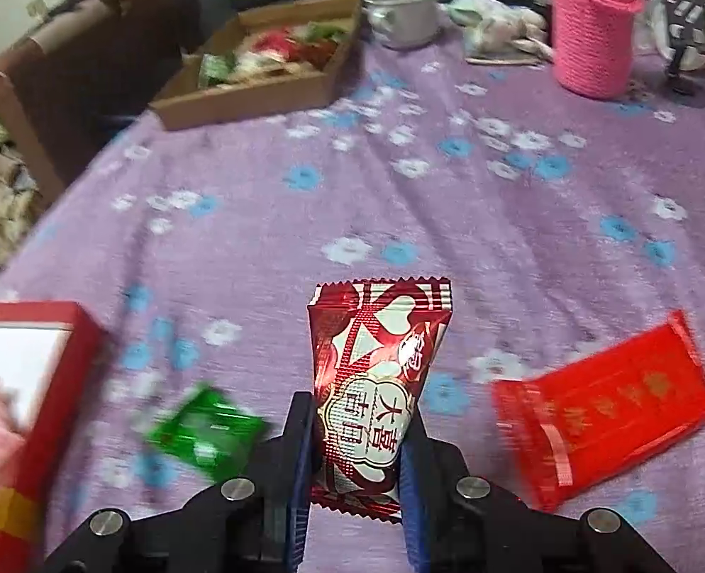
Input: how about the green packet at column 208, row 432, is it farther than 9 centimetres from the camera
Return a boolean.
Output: true
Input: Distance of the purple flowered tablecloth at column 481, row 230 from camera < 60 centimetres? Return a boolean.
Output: true
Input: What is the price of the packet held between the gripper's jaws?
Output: The price of the packet cannot be determined from the photo.
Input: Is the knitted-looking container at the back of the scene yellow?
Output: No, the knitted-looking container at the back is pink.
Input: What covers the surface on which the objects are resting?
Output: The surface is covered with a purple cloth patterned with white and blue flowers.
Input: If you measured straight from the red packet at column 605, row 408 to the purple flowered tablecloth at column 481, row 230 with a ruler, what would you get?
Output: 13.0 centimetres
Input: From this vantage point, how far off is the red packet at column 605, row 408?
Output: 16.0 centimetres
